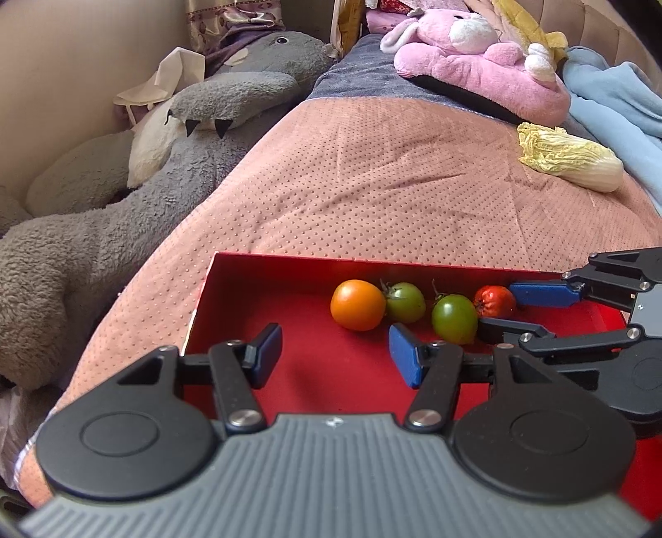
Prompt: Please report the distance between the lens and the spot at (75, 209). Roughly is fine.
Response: about 53 centimeters

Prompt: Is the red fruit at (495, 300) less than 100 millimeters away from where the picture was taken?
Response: no

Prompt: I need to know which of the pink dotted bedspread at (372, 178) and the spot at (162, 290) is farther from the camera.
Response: the pink dotted bedspread at (372, 178)

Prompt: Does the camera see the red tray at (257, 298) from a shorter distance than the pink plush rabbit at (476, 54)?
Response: yes

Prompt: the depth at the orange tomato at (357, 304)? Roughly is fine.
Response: about 17 centimeters

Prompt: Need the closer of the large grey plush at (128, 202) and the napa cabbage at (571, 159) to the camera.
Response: the napa cabbage

